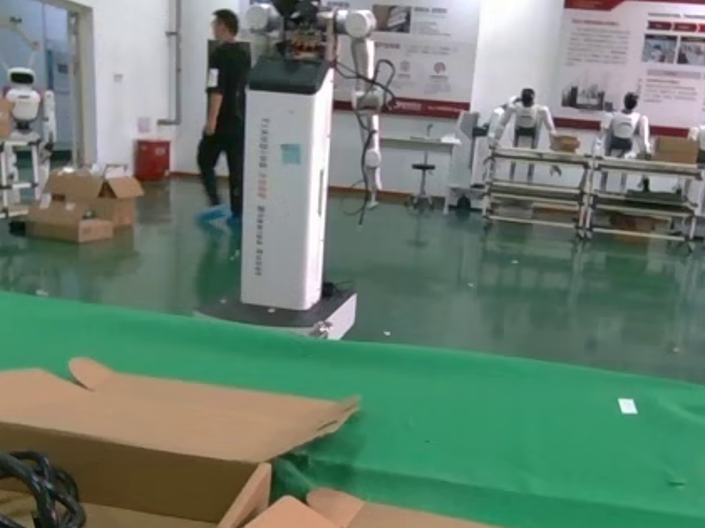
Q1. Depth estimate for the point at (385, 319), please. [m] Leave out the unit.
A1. 3.491

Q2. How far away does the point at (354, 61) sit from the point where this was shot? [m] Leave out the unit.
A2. 2.719

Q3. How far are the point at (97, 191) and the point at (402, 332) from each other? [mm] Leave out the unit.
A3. 2900

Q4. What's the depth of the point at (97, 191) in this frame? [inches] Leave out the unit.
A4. 199.6

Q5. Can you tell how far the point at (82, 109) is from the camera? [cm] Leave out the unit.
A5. 661.3

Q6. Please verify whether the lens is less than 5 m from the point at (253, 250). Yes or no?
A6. Yes.

